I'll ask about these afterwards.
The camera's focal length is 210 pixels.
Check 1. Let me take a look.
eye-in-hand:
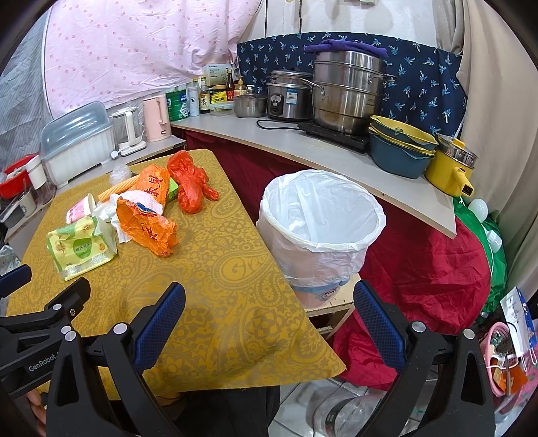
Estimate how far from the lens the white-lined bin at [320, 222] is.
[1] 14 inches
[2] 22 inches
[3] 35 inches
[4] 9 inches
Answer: [2]
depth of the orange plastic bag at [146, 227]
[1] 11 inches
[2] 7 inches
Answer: [1]
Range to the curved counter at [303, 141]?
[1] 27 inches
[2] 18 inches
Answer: [1]
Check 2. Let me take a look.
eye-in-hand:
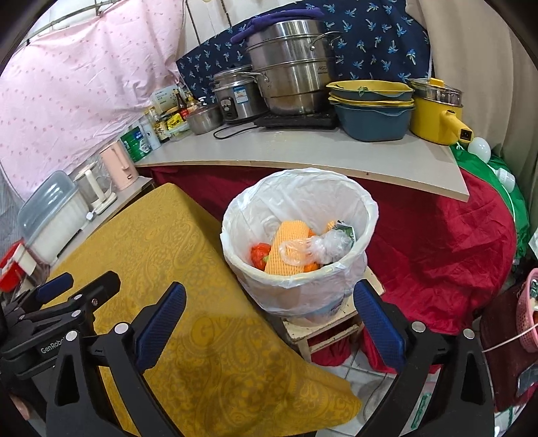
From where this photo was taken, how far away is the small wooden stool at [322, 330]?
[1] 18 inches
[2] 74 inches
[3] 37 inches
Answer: [1]
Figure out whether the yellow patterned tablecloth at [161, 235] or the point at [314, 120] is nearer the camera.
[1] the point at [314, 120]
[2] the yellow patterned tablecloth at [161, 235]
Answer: [2]
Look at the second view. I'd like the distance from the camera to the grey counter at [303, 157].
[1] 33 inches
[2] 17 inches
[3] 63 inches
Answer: [2]
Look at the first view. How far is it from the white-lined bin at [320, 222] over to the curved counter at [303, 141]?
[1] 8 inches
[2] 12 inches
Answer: [2]
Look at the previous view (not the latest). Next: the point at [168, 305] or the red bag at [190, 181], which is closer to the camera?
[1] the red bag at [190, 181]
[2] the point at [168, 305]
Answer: [2]
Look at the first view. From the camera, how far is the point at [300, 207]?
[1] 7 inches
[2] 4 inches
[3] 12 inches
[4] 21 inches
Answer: [4]
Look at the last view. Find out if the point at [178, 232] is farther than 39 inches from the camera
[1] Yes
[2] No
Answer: [2]
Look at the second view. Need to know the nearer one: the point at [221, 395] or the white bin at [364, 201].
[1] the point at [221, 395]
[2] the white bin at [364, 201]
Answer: [1]
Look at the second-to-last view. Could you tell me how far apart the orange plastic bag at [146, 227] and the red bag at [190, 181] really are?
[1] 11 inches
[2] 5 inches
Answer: [2]
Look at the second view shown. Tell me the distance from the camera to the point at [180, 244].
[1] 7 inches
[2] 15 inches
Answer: [2]
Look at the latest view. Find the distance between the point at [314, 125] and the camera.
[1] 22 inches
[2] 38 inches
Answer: [1]
